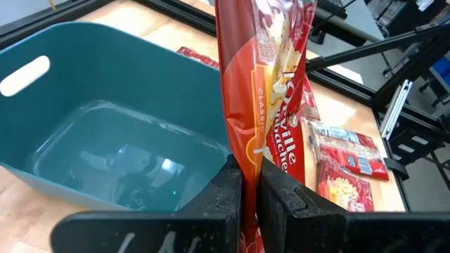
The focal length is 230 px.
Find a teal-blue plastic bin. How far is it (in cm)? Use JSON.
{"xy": [114, 140], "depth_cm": 31.1}
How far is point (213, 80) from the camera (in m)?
0.301
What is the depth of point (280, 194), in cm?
6.8
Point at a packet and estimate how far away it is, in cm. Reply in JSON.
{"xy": [339, 144], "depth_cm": 44.6}
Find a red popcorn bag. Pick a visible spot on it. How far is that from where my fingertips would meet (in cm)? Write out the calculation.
Where the fingertips would meet: pixel (247, 168), depth ≈ 11.0 cm
Red popcorn bag: pixel (344, 189), depth ≈ 37.4 cm
Ahead = object depth - fingertip depth = 37.4 - 11.0 = 26.4 cm
Right of the fingertips ≈ 18.5 cm
Down from the fingertips ≈ 8.1 cm
Distance = √(ahead² + right² + down²) = √(26.4² + 18.5² + 8.1²) = 33.2 cm
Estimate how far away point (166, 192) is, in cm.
29.0
